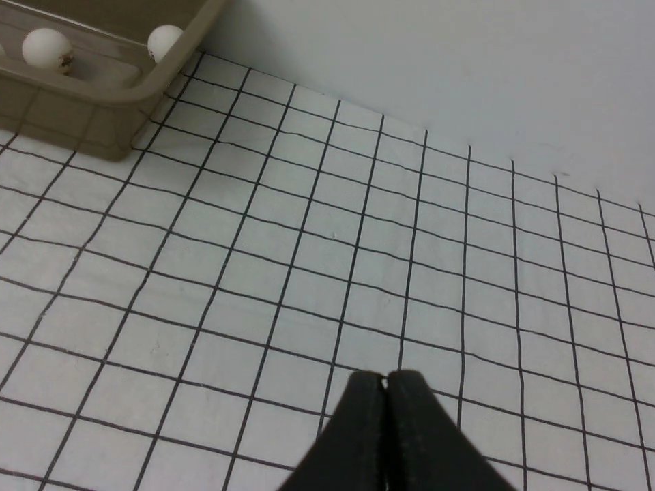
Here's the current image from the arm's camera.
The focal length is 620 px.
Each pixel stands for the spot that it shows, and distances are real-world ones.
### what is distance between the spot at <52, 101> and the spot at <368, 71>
It's about 11.4 inches.

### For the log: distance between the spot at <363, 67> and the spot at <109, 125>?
My estimate is 10.1 inches.

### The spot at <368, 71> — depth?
24.2 inches or so.

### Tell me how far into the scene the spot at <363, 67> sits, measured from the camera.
24.1 inches or so.

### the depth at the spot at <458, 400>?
About 17.2 inches from the camera.

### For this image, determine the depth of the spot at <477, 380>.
I'd say 17.8 inches.

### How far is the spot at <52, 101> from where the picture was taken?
Somewhere near 18.3 inches.

